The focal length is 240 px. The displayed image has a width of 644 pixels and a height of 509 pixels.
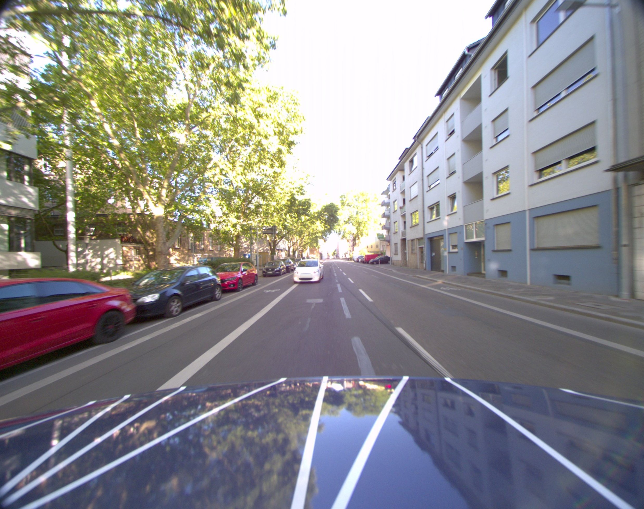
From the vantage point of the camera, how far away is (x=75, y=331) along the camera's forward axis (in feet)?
13.9

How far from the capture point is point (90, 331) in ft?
14.6

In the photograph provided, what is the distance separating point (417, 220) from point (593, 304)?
2070cm

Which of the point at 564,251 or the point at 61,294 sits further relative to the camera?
the point at 564,251

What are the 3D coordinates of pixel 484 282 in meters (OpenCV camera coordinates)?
(8.97, 1.53, 12.85)

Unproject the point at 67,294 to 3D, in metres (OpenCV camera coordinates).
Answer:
(-4.61, 0.72, 4.39)

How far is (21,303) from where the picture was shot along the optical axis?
368 cm

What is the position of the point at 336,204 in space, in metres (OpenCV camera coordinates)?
(2.74, -9.20, 43.57)

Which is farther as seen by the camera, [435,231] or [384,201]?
[384,201]

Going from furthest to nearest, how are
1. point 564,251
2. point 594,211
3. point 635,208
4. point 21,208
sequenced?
point 21,208 > point 564,251 > point 594,211 > point 635,208

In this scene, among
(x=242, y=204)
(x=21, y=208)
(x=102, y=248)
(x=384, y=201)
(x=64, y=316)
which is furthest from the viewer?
(x=384, y=201)

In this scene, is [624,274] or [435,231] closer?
[624,274]

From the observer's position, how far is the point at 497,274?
40.5 feet

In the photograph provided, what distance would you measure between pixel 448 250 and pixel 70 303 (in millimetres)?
19242

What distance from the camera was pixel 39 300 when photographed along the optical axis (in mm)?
3920

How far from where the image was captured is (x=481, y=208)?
13.7 metres

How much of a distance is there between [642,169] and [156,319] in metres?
13.0

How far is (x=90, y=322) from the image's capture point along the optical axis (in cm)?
451

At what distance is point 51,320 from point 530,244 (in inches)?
590

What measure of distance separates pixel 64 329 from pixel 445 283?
1484 centimetres

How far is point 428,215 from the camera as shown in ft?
69.3

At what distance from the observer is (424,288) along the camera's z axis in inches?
475

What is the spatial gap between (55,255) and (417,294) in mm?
38062
